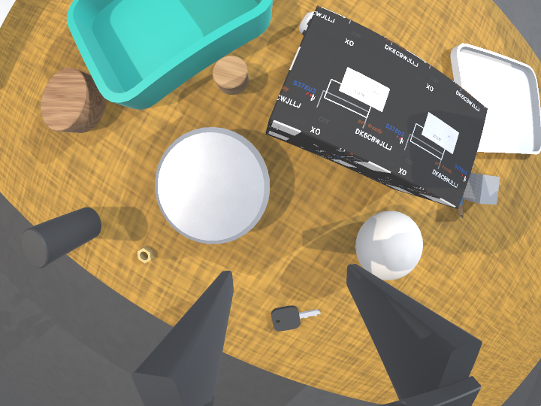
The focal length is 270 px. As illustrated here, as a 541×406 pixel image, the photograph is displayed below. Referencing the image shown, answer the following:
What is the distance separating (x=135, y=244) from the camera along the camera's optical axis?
22.5cm

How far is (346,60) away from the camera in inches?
4.66

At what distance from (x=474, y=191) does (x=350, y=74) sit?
0.190 meters

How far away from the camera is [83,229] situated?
0.189m

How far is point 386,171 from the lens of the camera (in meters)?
0.130

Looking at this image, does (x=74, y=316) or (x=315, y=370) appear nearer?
(x=315, y=370)

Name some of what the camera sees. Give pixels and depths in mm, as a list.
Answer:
- ball (389,245): 179 mm
- nut (143,257): 224 mm
- can (212,185): 184 mm
- cylinder (231,74): 181 mm
- box (378,110): 123 mm
- key (289,317): 240 mm

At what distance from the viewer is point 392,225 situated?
7.21 inches

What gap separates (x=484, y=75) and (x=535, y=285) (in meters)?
0.329

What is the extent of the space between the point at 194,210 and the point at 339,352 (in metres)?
0.214

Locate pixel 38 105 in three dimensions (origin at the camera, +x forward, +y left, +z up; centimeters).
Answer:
(19.5, 24.3, 10.2)

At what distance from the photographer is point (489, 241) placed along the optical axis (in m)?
0.241

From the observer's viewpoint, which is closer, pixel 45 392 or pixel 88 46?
pixel 88 46

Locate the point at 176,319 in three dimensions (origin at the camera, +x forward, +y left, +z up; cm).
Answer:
(24.0, 9.4, -11.6)

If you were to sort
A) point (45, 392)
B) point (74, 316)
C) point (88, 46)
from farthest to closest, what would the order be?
1. point (45, 392)
2. point (74, 316)
3. point (88, 46)

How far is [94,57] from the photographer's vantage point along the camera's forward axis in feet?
0.538

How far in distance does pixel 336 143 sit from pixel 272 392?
1.233 m

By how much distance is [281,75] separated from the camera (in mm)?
204
